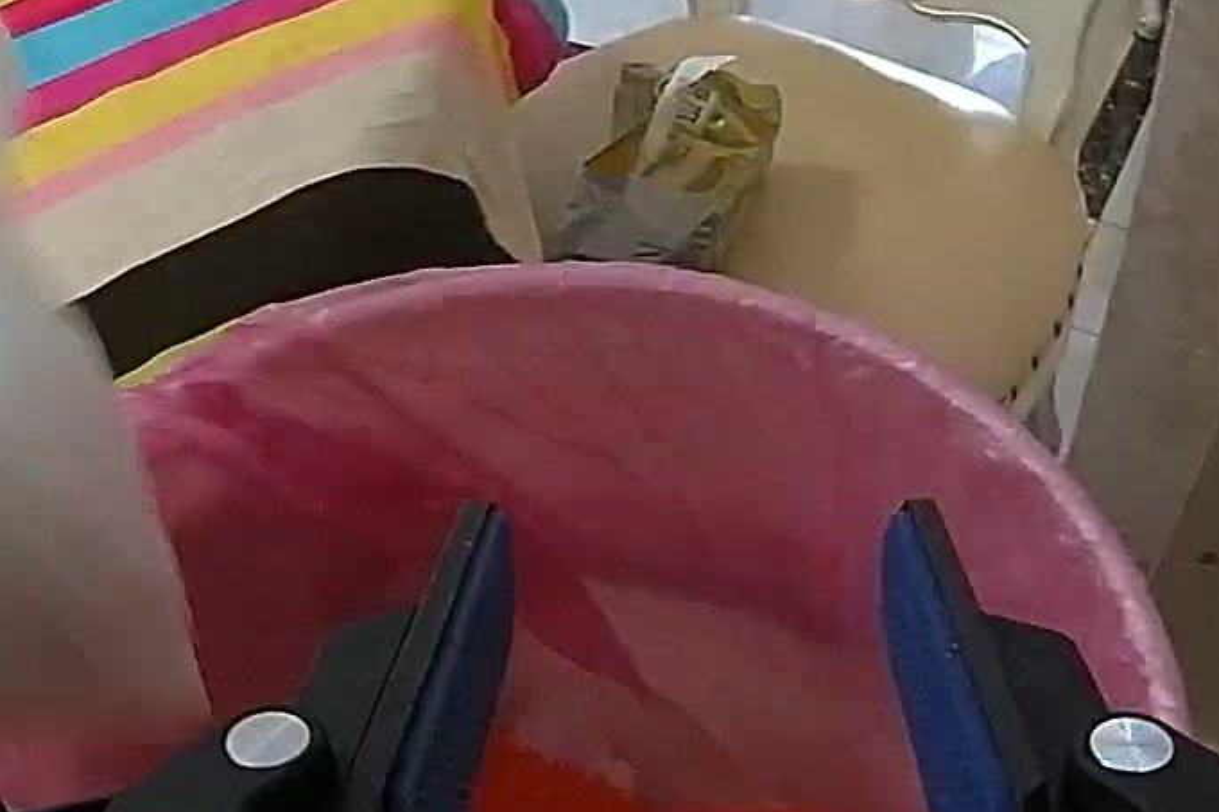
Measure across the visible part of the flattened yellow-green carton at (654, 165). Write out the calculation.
Real span ≈ 9.2 cm
Opposite edges: (606, 145), (745, 204)
Apparent span = √((745 − 606)² + (204 − 145)²) = 151 px
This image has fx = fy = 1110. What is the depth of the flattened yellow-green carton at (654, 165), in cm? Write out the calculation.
Depth = focal length × real span ÷ apparent span = 1110 × 9.2 ÷ 151 = 67.6 cm
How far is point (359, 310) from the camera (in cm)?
25.9
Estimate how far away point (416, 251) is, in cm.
34.0
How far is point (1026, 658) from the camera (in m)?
0.09
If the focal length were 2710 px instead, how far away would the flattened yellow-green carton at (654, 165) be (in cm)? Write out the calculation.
Depth = focal length × real span ÷ apparent span = 2710 × 9.2 ÷ 151 = 165.1 cm
